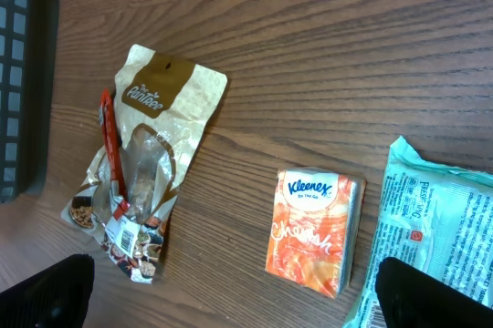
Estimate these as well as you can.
Moving at the same steady speed straight from the camera, which could the gripper reach last, the orange Kleenex pack or the small printed snack packet at [125, 241]?
Answer: the small printed snack packet
Pushing the teal packet at [458, 227] in a straight line until it touches the small printed snack packet at [125, 241]: which way does the teal packet at [458, 227] travel in the camera's view, left or right?
Answer: left
If the camera were pointing due south, would the teal packet at [458, 227] be west or east of the small printed snack packet at [125, 241]?
Answer: west
Which of the orange Kleenex pack or the small printed snack packet at [125, 241] could a straight wire from the camera reach using the shorter length?
Answer: the orange Kleenex pack
Would a hand coming straight in from the left edge of the frame pass the orange Kleenex pack's horizontal position before reaching the tan PanTree pouch's?
Answer: no
If something were placed exactly halfway between the tan PanTree pouch and the orange Kleenex pack, would it appear to the left of the tan PanTree pouch?
Answer: no
